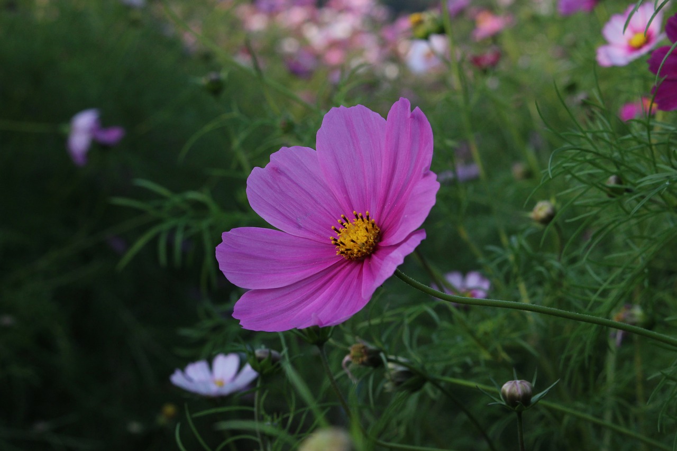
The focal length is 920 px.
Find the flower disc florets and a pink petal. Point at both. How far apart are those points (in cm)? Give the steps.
Flower disc florets: pixel (356, 237), depth ~ 24.3 cm
Pink petal: pixel (304, 301), depth ~ 23.7 cm
Difference across the image ~ 2.1 cm
Depth difference = 24.3 - 23.7 = 0.6 cm
Distance = sqrt(difference across the image**2 + depth difference**2) = sqrt(2.1**2 + 0.6**2) = 2.2 cm
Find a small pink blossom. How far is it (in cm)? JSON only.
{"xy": [331, 220], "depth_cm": 25.3}
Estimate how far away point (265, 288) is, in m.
0.237
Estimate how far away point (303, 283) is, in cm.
24.2
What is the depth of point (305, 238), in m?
0.252
